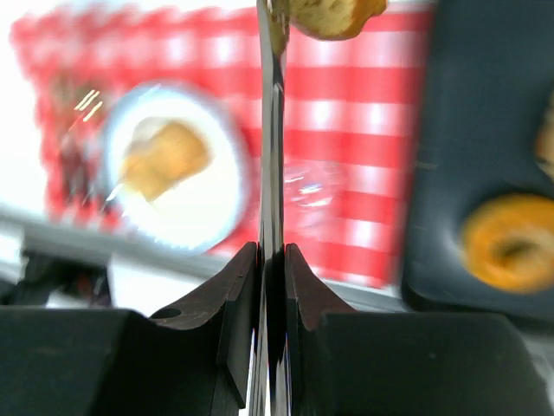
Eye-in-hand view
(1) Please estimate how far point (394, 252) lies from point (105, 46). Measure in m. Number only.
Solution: 0.428
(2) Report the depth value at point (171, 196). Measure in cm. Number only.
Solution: 45.5
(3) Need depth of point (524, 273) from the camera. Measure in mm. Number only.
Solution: 316
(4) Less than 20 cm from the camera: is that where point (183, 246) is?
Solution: No
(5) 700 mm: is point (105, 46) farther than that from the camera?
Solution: No
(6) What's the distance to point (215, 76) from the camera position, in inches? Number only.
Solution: 15.1
